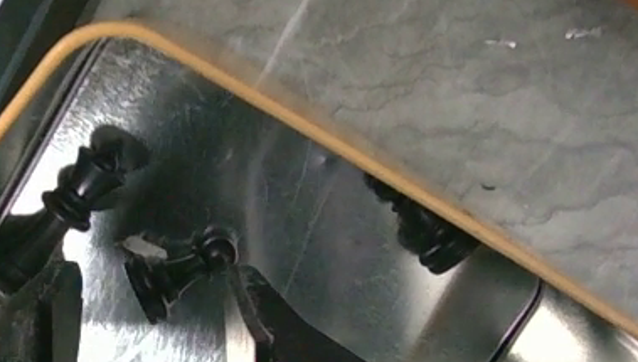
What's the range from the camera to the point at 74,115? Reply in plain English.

Estimated at 152 mm.

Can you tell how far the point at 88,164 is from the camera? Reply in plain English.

Close to 150 mm.

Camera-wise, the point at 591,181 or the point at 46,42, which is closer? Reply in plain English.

That would be the point at 46,42.

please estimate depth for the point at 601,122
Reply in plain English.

Maybe 173 mm.

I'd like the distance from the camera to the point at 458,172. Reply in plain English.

About 171 mm.

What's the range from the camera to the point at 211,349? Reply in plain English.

168 mm from the camera.

